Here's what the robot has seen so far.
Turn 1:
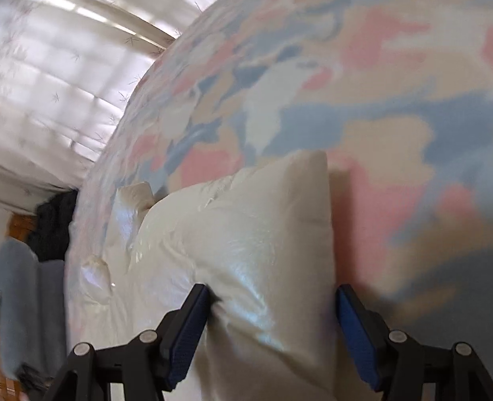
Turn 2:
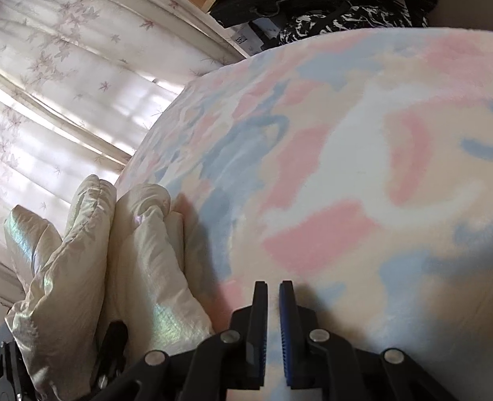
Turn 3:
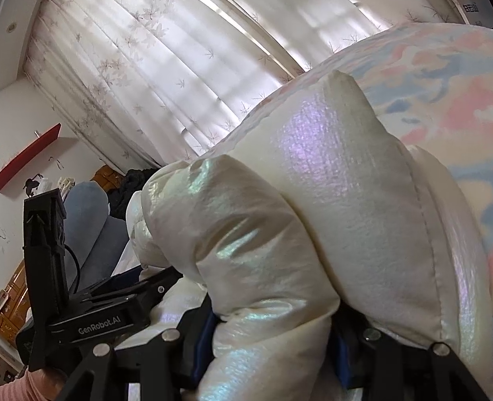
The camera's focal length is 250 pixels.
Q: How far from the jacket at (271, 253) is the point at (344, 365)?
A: 50 millimeters
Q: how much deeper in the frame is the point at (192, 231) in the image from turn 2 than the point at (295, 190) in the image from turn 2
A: 105 millimeters
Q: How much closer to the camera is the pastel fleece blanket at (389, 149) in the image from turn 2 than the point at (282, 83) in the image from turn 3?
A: 1001 millimeters
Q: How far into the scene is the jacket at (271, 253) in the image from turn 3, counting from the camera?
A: 90 millimeters
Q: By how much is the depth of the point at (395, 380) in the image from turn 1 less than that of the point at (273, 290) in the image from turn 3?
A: 42 millimeters
